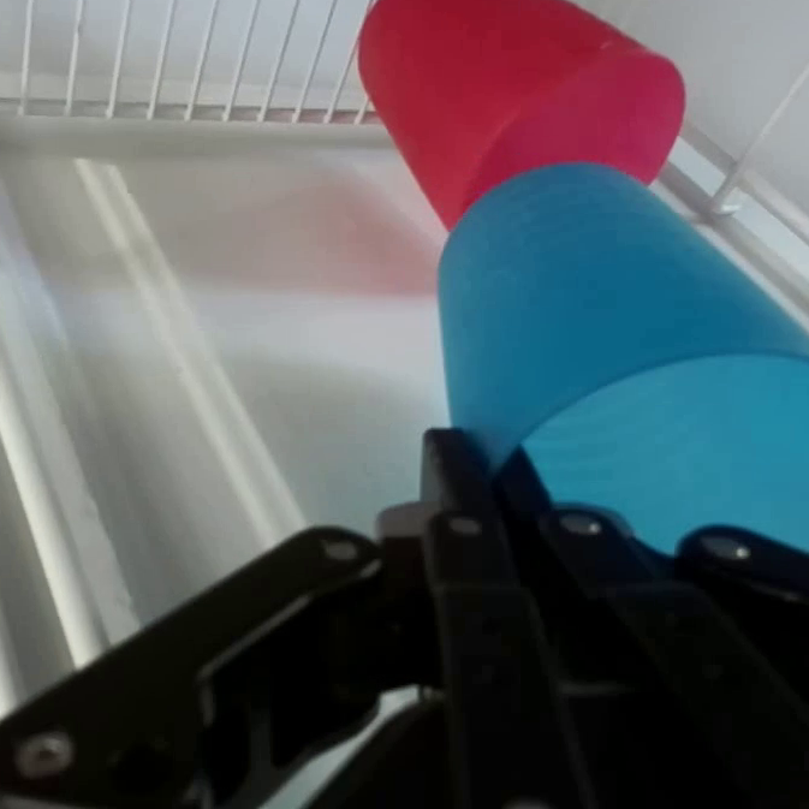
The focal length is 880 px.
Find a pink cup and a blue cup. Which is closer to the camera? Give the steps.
Pink cup: pixel (501, 77), depth: about 23.2 cm
Blue cup: pixel (622, 293), depth: about 14.9 cm
Compare the depths: 14.9 < 23.2
Closer to the camera: blue cup
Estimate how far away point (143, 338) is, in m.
0.226
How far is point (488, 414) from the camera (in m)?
0.152
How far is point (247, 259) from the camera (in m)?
0.261
